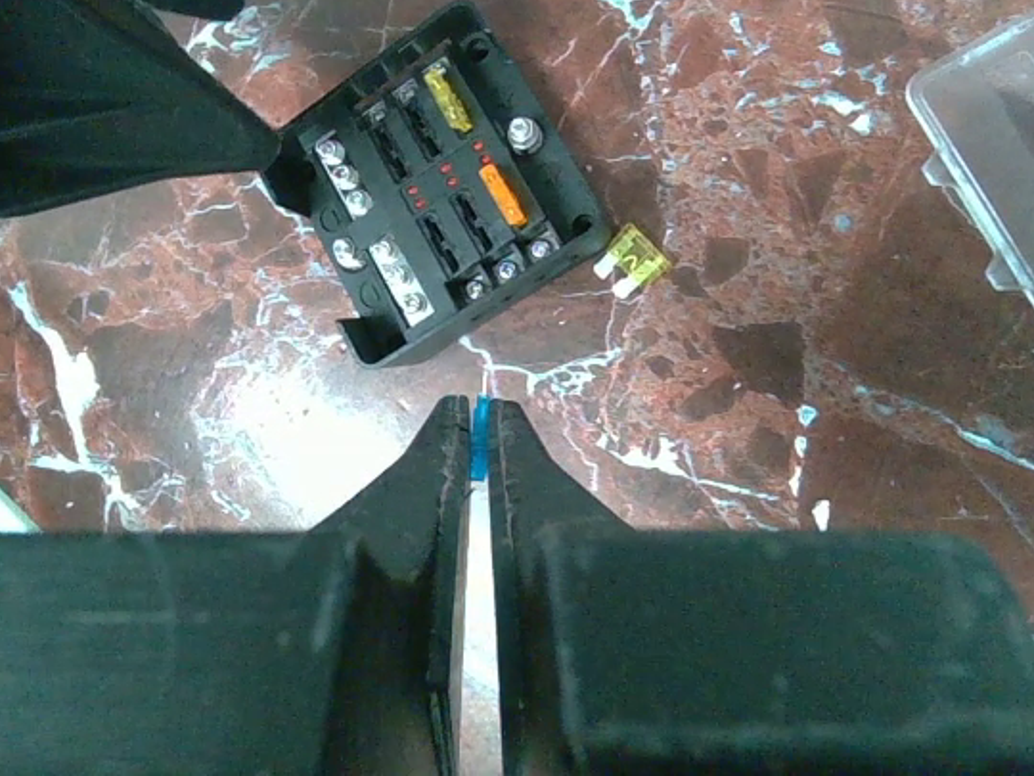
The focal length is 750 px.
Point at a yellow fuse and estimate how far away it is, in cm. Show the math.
Pixel: (450, 104)
Opposite edges: (430, 70), (465, 131)
Size in the image = √((465 − 430)² + (131 − 70)²) = 70 px
Real size ≈ 2.2 cm
Depth = focal length × real size ÷ size in the image = 750 × 2.2 ÷ 70 = 23.6 cm
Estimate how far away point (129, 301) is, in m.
0.298
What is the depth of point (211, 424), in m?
0.285
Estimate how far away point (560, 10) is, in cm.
25.1
